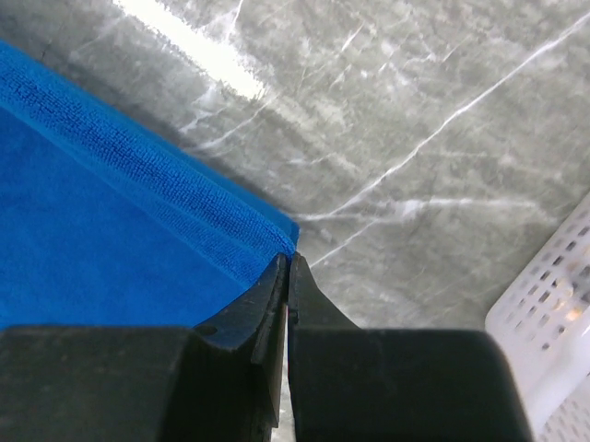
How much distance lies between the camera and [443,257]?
237 millimetres

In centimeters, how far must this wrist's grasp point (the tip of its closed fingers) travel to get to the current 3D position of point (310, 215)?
8.4

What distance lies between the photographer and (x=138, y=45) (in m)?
0.207

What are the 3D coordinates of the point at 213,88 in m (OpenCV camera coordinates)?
(-0.052, -0.077, 0.213)

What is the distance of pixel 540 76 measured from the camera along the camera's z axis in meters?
0.213

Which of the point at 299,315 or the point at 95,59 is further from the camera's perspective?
the point at 95,59

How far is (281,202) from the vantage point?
0.228m

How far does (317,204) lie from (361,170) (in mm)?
35

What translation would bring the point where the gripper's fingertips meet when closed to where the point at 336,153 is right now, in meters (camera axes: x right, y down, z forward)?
(0.026, -0.059, 0.073)

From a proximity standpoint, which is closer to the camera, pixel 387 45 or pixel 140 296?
pixel 387 45

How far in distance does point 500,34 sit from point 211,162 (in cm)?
18.6

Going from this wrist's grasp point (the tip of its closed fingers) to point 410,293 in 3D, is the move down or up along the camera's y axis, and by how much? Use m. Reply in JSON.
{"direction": "down", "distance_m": 0.031}

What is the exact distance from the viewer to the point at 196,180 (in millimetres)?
142

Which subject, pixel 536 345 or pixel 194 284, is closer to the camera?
pixel 536 345

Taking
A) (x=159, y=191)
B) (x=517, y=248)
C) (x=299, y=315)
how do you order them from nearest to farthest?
(x=299, y=315)
(x=159, y=191)
(x=517, y=248)

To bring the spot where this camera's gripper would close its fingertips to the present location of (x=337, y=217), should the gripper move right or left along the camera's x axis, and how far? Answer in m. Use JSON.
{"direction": "right", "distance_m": 0.028}

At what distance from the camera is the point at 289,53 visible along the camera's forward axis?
0.687 ft

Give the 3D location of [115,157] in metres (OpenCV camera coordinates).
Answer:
(-0.074, -0.025, 0.143)

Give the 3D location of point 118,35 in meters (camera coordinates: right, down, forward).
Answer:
(-0.106, -0.106, 0.206)

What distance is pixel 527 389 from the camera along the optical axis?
0.479 feet

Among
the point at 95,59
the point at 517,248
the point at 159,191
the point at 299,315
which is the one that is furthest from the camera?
the point at 517,248

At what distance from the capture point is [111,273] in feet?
0.760

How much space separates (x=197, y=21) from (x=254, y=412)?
0.210 m

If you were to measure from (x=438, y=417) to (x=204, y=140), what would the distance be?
0.697 ft

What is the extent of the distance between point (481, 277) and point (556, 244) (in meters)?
0.048

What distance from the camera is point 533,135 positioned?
0.724 ft

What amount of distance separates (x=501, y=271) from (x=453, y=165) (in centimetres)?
8.0
